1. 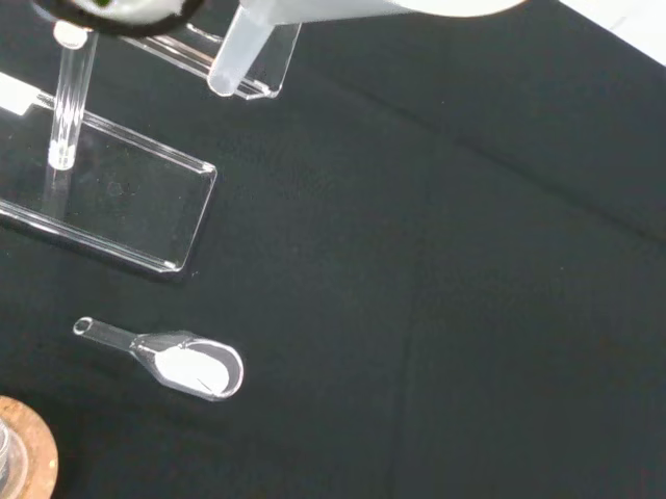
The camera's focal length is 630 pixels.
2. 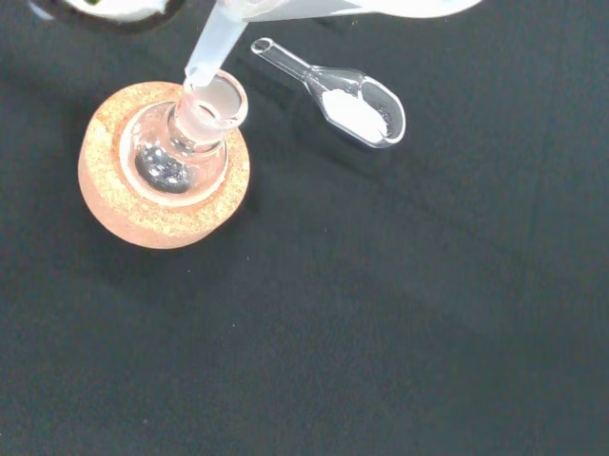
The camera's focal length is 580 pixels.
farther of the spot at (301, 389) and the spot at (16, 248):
spot at (301, 389)
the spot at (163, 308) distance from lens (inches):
11.4
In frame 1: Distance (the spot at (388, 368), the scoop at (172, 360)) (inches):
6.6
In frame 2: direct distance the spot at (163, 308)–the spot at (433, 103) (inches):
9.3
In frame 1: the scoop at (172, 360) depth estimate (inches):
15.8
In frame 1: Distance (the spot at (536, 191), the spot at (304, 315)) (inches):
12.5
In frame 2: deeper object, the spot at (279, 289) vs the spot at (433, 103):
spot at (433, 103)
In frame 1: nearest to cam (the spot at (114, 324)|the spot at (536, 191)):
spot at (114, 324)
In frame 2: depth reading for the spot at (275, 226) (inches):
13.0
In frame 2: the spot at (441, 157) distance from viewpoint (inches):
15.7
